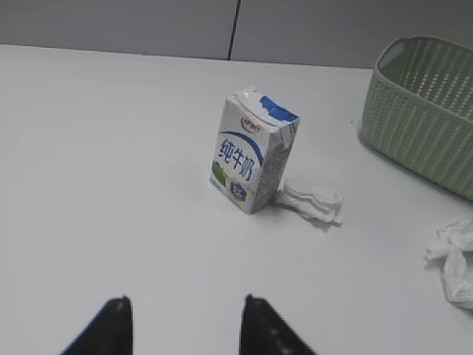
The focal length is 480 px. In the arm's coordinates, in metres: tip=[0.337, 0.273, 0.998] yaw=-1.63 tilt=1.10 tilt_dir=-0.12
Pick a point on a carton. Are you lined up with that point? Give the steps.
Carton: pixel (251, 153)
Spot straight below the gripper: below the image
Error right in the image ≈ 0.087 m
Error up in the image ≈ 0.281 m
Image right, in the arm's axes = (cos(yaw), sin(yaw)) = (cos(-1.63), sin(-1.63)) = (-0.059, -0.998)
Image up, in the arm's axes = (-sin(yaw), cos(yaw)) = (0.998, -0.059)
Move = error right × image right + error up × image up = 0.087 × (-0.059, -0.998) + 0.281 × (0.998, -0.059) = (0.275, -0.103) m
Target = tip + move = (0.337, 0.273) + (0.275, -0.103) = (0.612, 0.170) m
Length of the move = √(0.275² + (-0.103)²) = 0.294 m
Lined up (within 0.02 m)? 0.294 ≥ 0.02, so no
